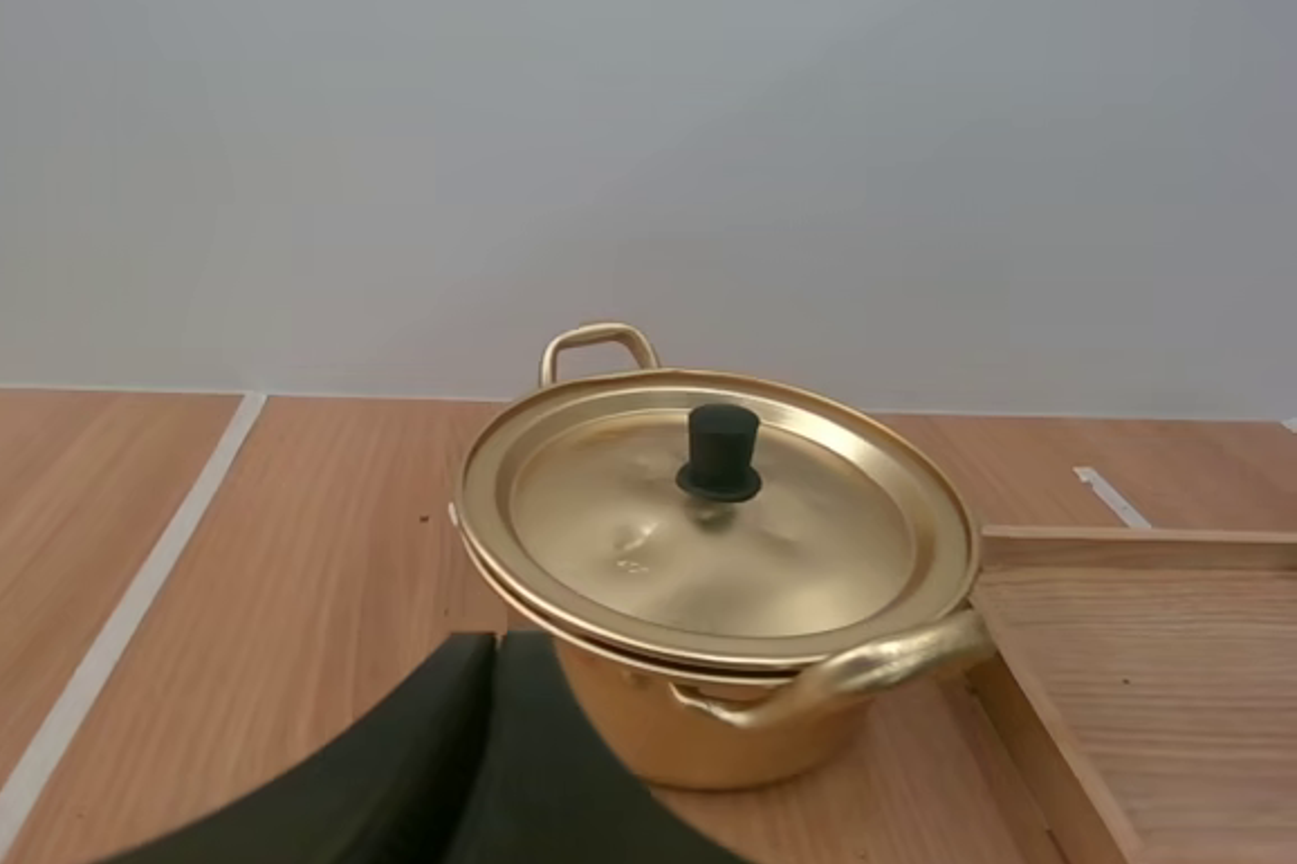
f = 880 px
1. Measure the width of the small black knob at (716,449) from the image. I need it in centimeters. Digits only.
2.0
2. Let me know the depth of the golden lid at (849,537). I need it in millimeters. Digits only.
273
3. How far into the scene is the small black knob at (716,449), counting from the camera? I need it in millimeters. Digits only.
273
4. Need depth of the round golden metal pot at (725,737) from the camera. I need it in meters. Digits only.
0.245
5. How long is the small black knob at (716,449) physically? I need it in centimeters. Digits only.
3.2
